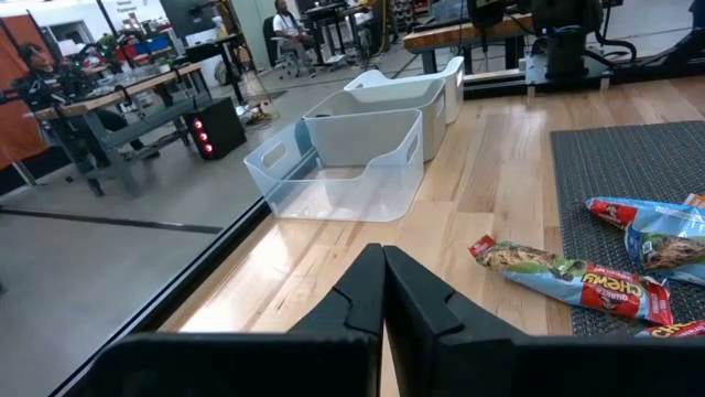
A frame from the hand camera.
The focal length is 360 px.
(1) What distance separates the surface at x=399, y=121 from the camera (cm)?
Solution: 44.8 centimetres.
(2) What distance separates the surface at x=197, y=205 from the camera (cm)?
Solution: 255.6 centimetres.
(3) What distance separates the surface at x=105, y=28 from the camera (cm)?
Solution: 308.1 centimetres.
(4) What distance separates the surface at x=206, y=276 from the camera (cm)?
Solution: 38.4 centimetres.
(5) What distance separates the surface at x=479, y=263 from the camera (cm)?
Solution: 28.1 centimetres.
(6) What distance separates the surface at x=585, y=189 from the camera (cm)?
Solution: 34.7 centimetres.
